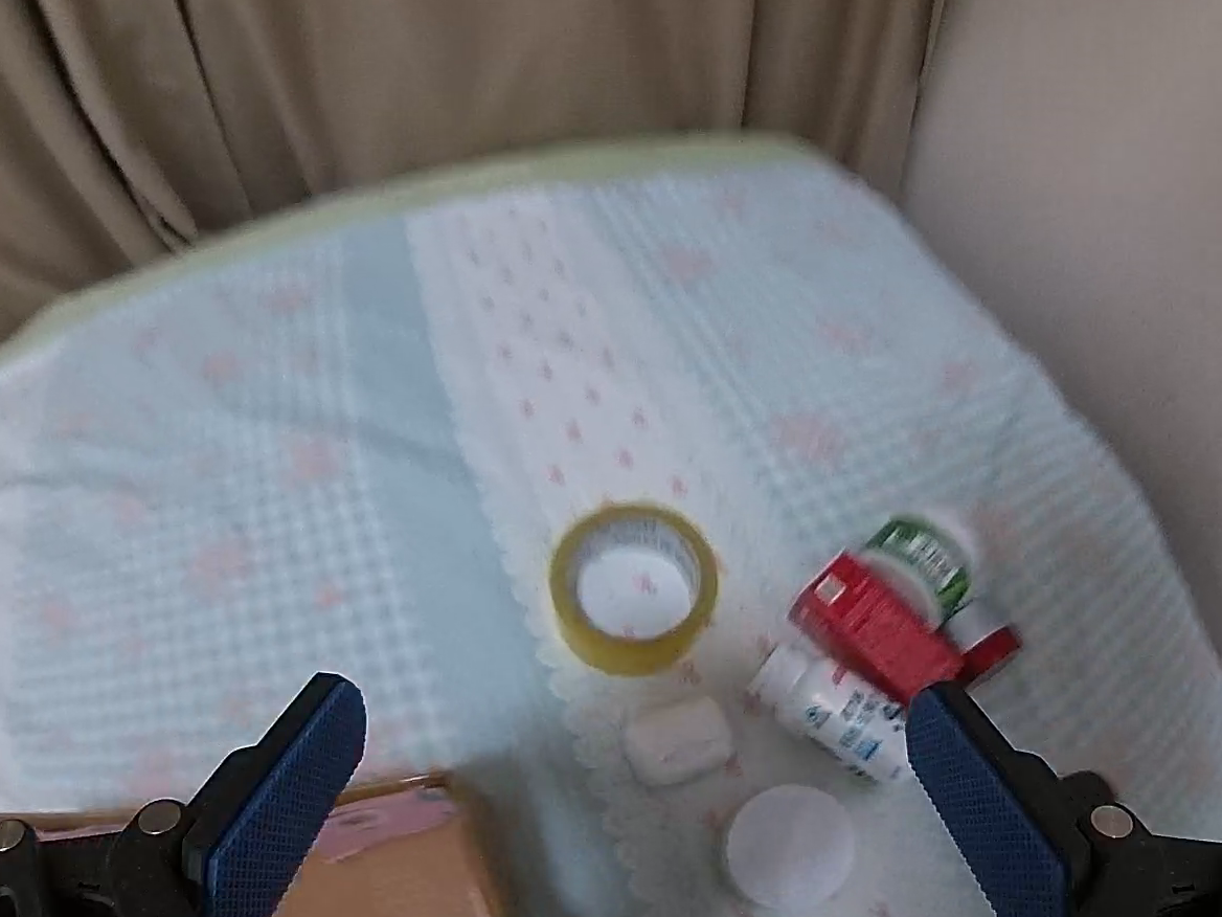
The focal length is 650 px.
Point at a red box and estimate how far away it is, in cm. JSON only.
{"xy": [850, 611], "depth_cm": 33.5}
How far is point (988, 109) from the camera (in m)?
0.574
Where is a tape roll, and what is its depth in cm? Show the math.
Location: (635, 583)
Edge pixels: (550, 589), (717, 589)
Size in the image = 717 - 550 = 167 px
Actual size: about 9.0 cm
Distance = focal length * actual size / size in the image = 650 * 9.0 / 167 = 35.0 cm
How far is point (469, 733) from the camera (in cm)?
32.9
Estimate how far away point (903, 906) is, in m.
0.277
